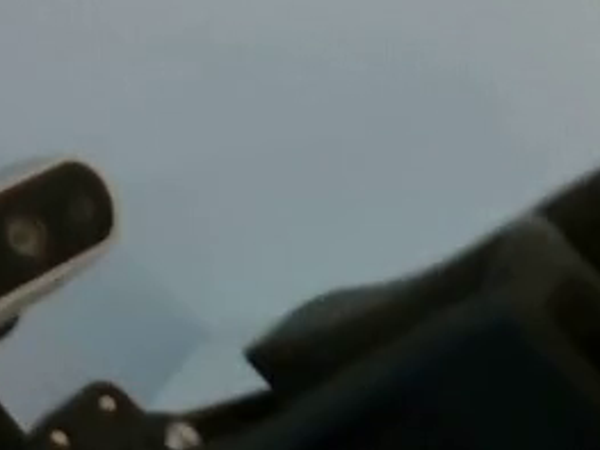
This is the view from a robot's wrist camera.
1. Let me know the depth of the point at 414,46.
77 cm
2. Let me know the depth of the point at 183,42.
83 cm
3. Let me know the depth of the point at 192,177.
92 cm
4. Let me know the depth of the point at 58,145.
94 cm
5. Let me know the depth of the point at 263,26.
80 cm
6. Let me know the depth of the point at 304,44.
80 cm
